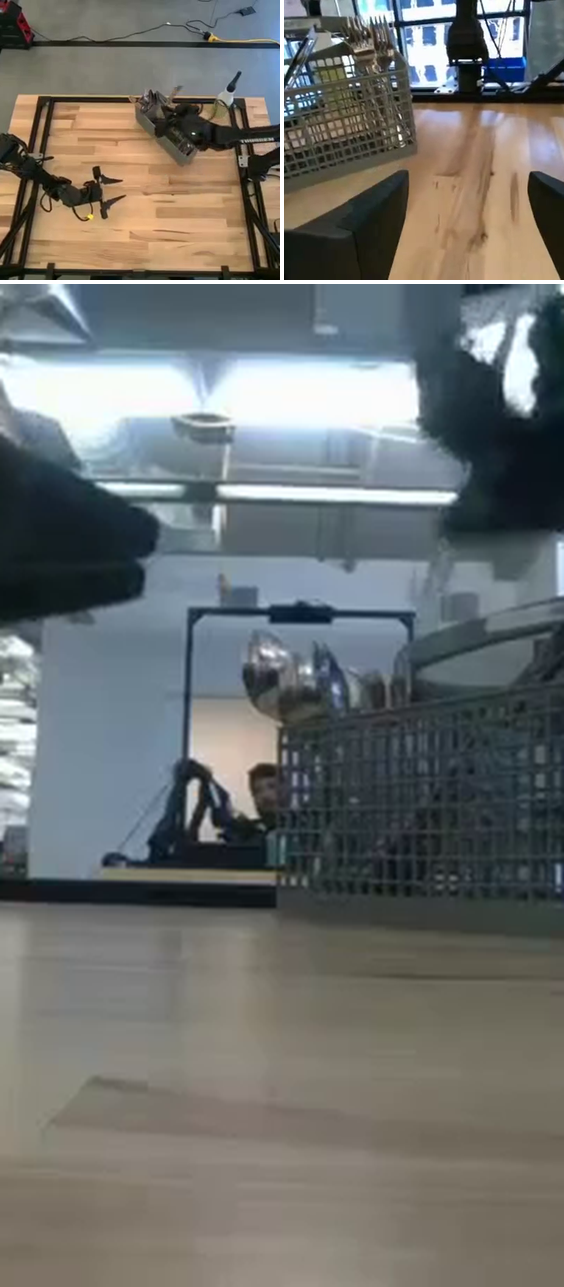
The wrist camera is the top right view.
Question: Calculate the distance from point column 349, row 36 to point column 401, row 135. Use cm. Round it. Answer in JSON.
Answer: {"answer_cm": 16}

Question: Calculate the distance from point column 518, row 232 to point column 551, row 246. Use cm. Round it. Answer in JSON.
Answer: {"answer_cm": 17}

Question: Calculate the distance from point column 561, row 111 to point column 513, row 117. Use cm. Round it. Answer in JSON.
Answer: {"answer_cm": 10}

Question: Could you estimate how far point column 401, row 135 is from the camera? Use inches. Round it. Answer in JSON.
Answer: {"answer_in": 15}

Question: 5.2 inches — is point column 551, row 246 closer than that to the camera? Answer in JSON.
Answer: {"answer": true}

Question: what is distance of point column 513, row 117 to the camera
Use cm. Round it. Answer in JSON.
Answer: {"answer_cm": 50}

